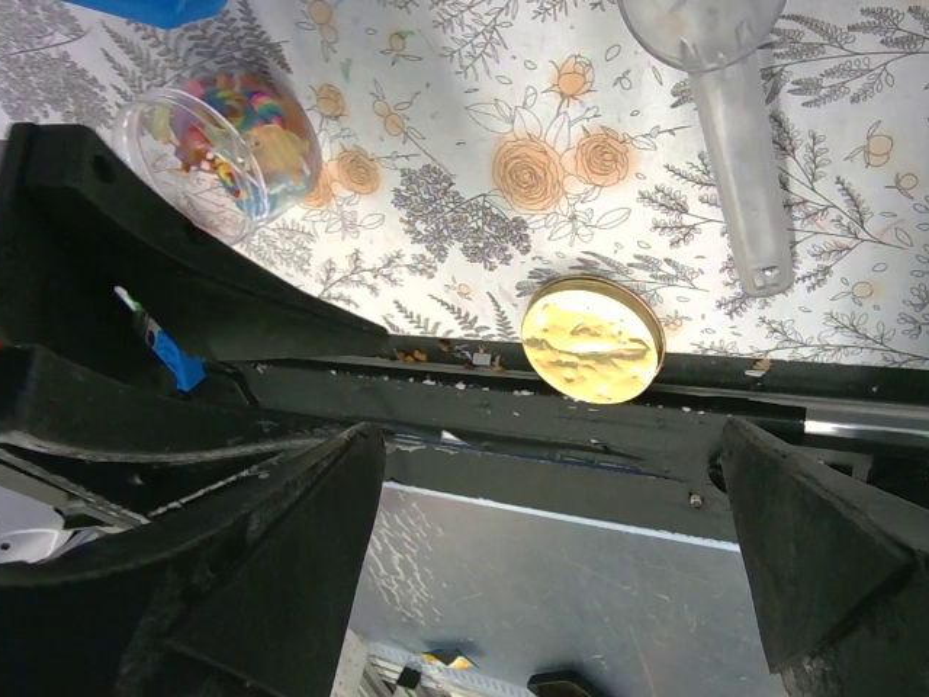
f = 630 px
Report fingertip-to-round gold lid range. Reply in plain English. About 0.21 meters.
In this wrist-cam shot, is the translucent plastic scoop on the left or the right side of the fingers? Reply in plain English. I'd say right.
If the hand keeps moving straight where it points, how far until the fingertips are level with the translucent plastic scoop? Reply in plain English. Something like 0.18 meters.
